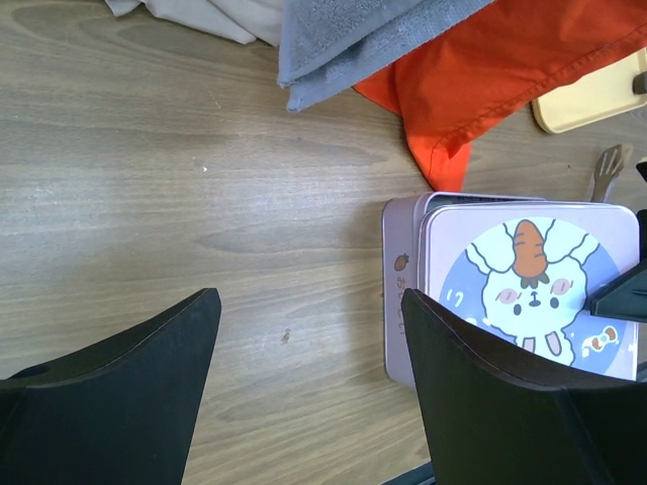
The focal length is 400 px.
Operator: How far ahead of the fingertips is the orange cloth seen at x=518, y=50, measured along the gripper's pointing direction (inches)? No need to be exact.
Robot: The orange cloth seen at x=518, y=50 is 8 in ahead.
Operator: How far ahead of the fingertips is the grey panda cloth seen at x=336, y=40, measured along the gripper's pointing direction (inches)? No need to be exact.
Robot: The grey panda cloth seen at x=336, y=40 is 5 in ahead.
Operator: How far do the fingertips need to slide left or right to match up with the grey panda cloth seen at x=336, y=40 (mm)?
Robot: Close to 11 mm to the right.
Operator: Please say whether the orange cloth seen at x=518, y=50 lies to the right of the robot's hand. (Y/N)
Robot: Y
